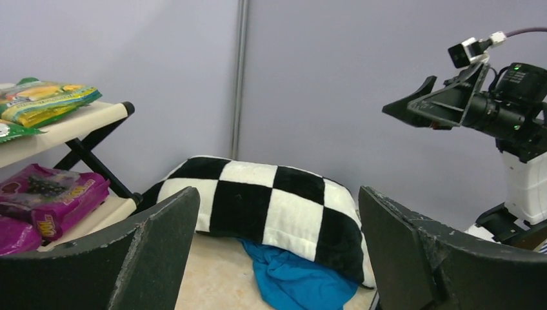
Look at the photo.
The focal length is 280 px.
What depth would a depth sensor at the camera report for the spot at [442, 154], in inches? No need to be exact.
32
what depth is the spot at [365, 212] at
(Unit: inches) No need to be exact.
5
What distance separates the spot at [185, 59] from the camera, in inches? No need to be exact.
35
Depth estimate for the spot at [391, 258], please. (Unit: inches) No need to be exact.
4
